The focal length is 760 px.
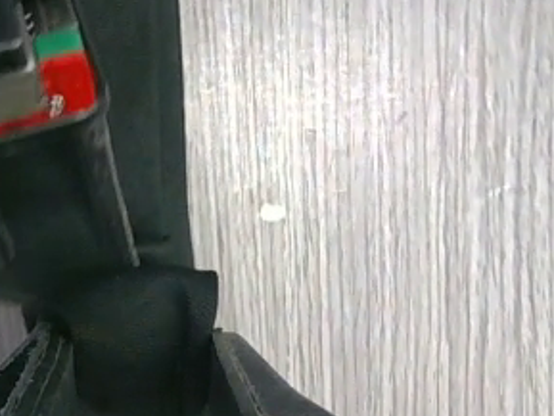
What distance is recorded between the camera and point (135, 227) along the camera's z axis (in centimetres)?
17.0

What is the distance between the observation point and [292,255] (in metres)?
0.18

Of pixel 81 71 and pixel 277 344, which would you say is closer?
pixel 81 71

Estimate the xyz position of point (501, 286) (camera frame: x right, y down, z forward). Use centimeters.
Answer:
(5.6, 2.0, 20.0)

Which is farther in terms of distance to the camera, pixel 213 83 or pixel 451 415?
pixel 451 415

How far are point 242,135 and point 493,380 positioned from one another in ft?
0.30

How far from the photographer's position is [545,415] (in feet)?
0.69

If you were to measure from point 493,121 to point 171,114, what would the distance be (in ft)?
0.26

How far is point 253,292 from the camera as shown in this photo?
184 mm

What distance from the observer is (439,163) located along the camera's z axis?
19.1 centimetres

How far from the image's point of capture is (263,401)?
10.2 cm

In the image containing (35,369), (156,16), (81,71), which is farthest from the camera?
(156,16)

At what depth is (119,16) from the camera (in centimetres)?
16.2

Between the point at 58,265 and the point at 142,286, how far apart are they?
1.9 cm

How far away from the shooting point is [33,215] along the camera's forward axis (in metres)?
0.12

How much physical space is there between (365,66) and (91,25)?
64 millimetres

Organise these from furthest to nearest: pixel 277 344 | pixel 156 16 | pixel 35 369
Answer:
1. pixel 277 344
2. pixel 156 16
3. pixel 35 369

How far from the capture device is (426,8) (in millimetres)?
184

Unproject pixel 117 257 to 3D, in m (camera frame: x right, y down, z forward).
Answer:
(-0.031, 0.010, 0.142)

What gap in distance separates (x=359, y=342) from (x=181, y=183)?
0.202 ft

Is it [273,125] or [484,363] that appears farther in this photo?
[484,363]

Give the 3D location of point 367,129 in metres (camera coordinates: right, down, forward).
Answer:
(0.021, -0.018, 0.185)
